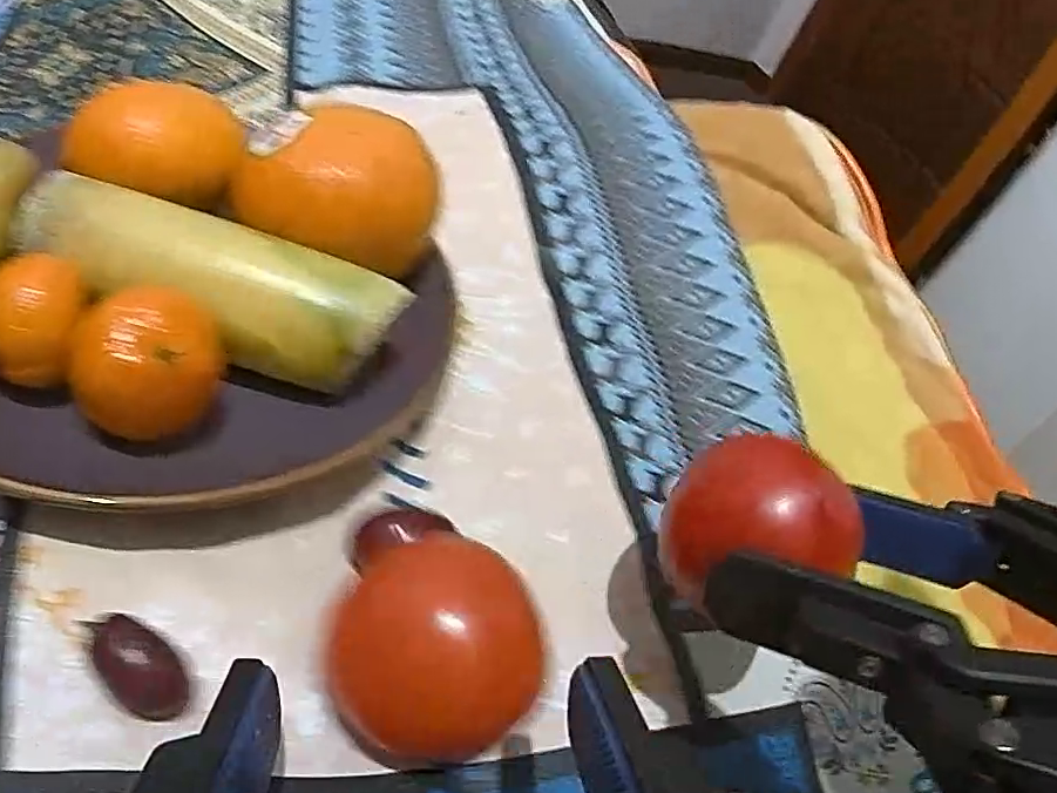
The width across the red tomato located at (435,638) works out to 0.044m.
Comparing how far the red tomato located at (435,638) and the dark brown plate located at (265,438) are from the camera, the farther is the dark brown plate.
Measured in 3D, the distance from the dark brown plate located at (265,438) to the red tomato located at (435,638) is 0.076m.
